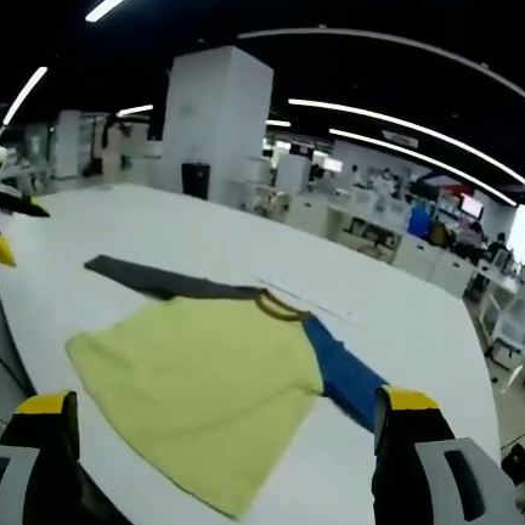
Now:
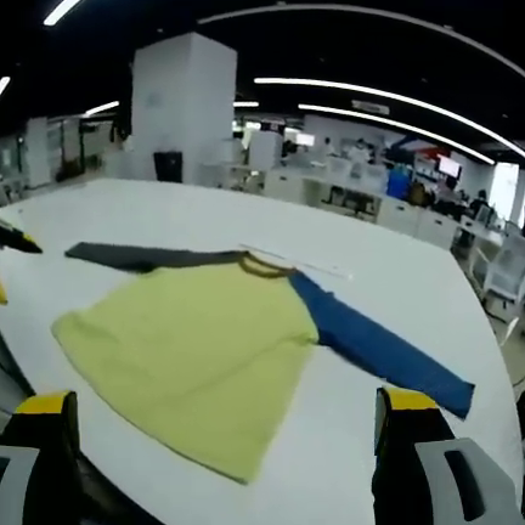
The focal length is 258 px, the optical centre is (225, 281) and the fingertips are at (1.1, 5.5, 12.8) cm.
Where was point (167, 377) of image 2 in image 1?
[174, 412]
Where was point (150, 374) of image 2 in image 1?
[158, 407]
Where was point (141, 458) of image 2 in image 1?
[142, 484]
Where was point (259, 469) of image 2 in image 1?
[250, 508]
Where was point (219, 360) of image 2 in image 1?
[226, 401]
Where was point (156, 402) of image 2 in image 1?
[161, 435]
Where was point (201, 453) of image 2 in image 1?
[197, 487]
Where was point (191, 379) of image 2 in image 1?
[197, 417]
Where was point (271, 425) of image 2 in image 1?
[266, 470]
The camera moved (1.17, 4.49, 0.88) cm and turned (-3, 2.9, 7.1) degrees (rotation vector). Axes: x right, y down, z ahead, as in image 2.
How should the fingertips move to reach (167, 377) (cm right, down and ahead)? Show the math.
In image 1: (174, 412)
Lens distortion: too large to triangulate
Depth: about 30.5 cm
Right of the camera: about -7.4 cm
Down from the camera: about 12.1 cm
From the fingertips = (right, down, depth) - fingertips = (-7.4, 12.1, 30.5) - (1.1, 5.5, 12.8) = (-8.5, 6.6, 17.7) cm
If I closed now, would that point be between the fingertips? no
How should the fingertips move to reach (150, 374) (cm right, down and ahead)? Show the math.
In image 1: (158, 407)
Lens distortion: too large to triangulate
Depth: about 30.6 cm
Right of the camera: about -9.7 cm
Down from the camera: about 11.9 cm
From the fingertips = (right, down, depth) - fingertips = (-9.7, 11.9, 30.6) - (1.1, 5.5, 12.8) = (-10.8, 6.4, 17.8) cm
If I closed now, would that point be between the fingertips? no
